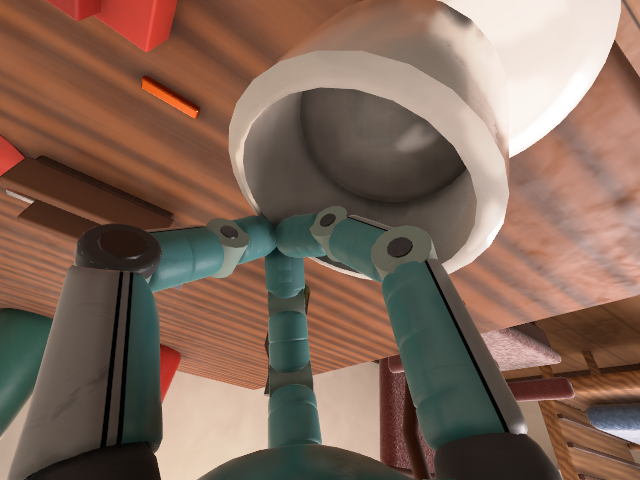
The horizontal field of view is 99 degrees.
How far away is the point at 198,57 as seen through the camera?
0.22m

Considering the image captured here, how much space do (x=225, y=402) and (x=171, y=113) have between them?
2.41 metres

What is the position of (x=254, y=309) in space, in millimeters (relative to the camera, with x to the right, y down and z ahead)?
(-148, 157, 614)

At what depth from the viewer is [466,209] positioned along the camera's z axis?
9.7cm

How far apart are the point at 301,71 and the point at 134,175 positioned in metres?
0.36

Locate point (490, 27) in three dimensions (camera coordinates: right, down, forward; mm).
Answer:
(108, -134, 172)

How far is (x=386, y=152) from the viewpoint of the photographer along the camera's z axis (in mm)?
125

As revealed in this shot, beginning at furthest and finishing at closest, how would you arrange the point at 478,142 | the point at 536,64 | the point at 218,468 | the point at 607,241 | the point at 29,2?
the point at 607,241, the point at 29,2, the point at 536,64, the point at 478,142, the point at 218,468

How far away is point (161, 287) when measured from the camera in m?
0.08

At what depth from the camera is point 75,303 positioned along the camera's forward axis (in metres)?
0.06

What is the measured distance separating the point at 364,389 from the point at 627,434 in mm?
1890

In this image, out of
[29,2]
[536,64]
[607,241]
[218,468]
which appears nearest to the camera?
[218,468]

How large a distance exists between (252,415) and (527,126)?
8.475 feet

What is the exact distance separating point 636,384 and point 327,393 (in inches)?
83.26

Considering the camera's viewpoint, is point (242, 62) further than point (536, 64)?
Yes

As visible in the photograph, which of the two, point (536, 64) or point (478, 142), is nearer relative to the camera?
point (478, 142)

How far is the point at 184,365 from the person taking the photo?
1196 millimetres

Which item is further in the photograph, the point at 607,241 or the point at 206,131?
the point at 607,241

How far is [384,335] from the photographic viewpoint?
0.63 m

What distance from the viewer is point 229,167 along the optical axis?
1.013ft

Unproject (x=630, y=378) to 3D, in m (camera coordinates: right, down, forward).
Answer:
(1.667, 0.743, 1.458)

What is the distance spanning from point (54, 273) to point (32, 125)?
455 millimetres

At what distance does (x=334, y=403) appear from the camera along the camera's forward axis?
2609 millimetres
